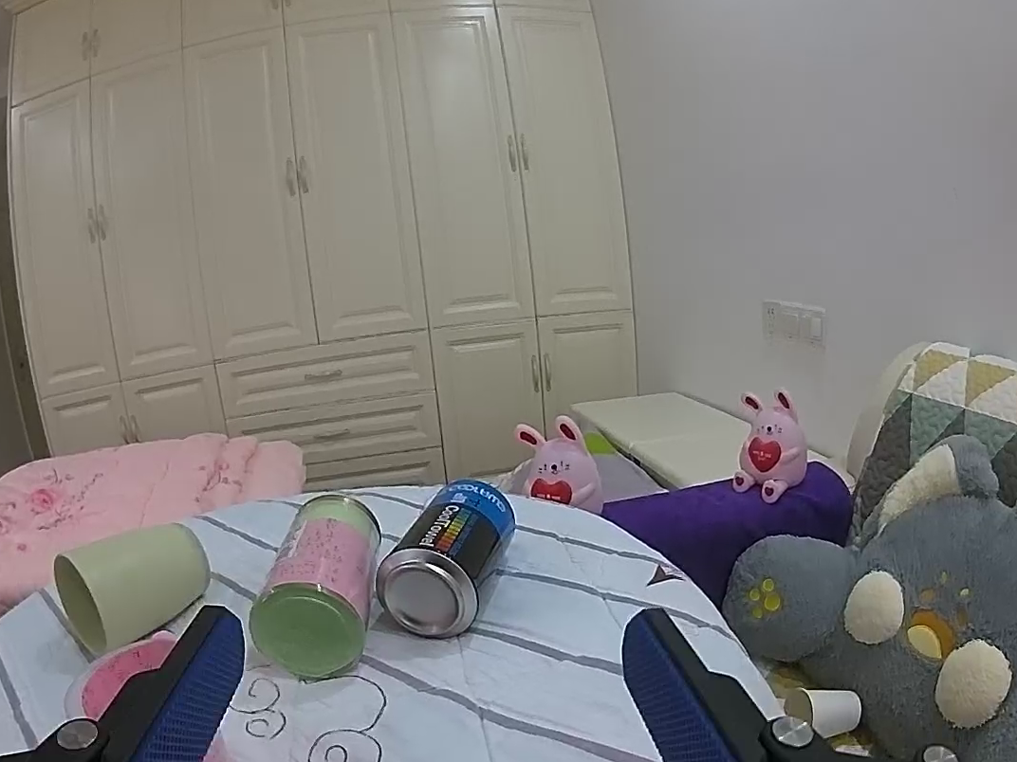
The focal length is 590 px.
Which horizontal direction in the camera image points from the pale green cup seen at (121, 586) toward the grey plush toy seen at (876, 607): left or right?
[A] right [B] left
A

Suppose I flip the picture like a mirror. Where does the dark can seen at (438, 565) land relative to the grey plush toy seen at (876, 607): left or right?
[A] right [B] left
A

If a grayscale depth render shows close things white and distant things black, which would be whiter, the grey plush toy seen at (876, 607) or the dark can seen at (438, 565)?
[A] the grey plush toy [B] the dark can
B

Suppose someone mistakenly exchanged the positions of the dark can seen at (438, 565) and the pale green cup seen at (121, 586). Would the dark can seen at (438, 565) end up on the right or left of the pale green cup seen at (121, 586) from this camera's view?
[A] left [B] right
A

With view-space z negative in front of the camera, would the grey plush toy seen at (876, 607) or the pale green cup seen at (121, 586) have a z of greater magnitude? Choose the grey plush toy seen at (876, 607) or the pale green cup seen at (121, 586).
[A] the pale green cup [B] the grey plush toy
B

